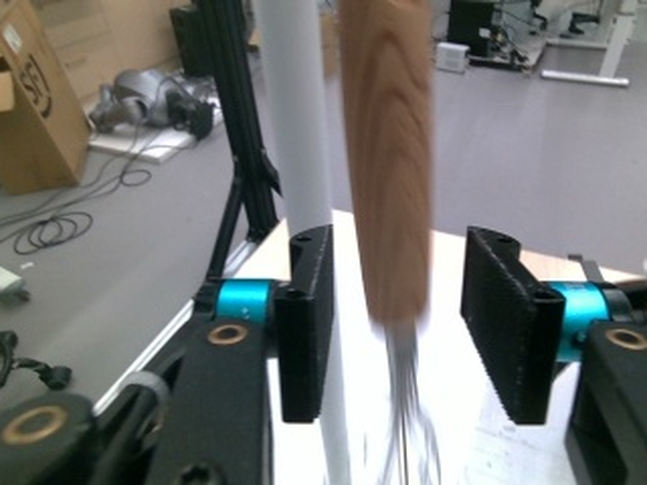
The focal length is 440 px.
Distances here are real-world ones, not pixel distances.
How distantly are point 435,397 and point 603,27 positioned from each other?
12.583 feet

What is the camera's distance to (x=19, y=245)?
66.42 inches

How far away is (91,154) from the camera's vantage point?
2190mm

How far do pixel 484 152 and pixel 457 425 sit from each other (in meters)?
1.776

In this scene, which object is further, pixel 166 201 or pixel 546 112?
pixel 546 112

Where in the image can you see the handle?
(389, 152)

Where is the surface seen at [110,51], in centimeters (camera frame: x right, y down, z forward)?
(-117.7, -106.1, 250.4)

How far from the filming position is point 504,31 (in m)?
2.679

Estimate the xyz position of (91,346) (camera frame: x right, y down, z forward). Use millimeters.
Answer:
(-660, 299, 1301)

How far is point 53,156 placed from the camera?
74.22 inches

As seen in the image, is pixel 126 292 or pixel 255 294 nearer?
pixel 255 294

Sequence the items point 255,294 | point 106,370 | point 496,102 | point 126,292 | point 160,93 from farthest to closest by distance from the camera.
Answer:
1. point 496,102
2. point 160,93
3. point 126,292
4. point 106,370
5. point 255,294

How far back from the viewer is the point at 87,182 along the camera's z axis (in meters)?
1.997

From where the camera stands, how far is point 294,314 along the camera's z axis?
3.10 inches

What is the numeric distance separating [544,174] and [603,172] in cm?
25.2

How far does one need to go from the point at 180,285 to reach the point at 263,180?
1.436 feet

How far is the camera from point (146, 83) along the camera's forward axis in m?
2.188

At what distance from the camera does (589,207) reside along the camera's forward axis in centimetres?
160.6
